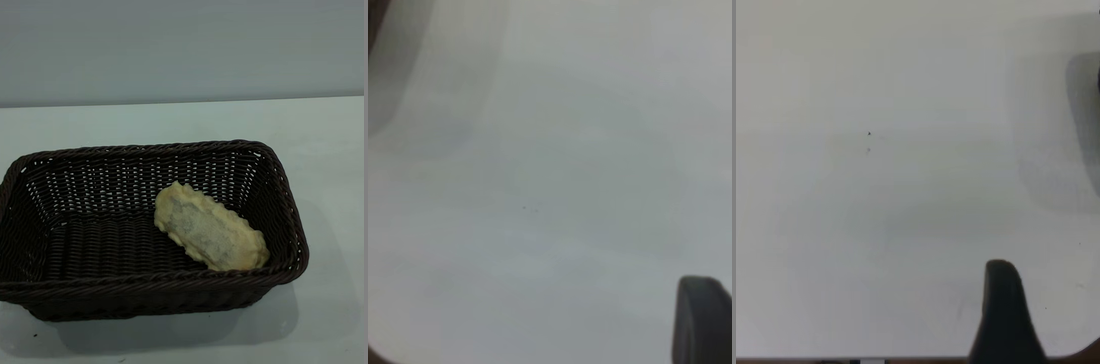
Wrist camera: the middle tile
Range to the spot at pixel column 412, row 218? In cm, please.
43.0 centimeters
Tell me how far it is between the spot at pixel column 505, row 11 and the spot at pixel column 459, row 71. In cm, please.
7.4 centimeters
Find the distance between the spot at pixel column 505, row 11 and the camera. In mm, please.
517 millimeters
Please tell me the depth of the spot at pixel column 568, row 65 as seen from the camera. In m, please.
0.499 meters
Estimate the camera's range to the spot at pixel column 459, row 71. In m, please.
0.487 meters
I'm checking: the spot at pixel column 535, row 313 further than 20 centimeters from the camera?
yes
